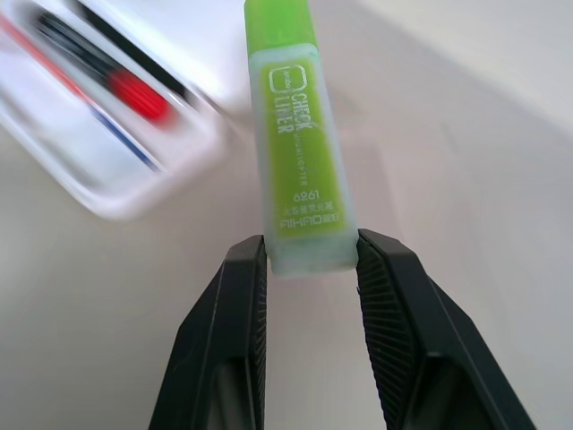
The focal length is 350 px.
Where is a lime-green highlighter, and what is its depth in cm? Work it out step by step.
Pixel: (299, 142)
Opposite edges: (257, 139), (335, 131)
Apparent size = √((335 - 257)² + (139 - 131)²) = 78 px
Physical size ≈ 2.2 cm
Distance from the camera = focal length × physical size / apparent size = 350 × 2.2 / 78 = 9.9 cm
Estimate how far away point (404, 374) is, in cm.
6.2
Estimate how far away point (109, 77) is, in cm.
19.1
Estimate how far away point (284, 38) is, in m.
0.114
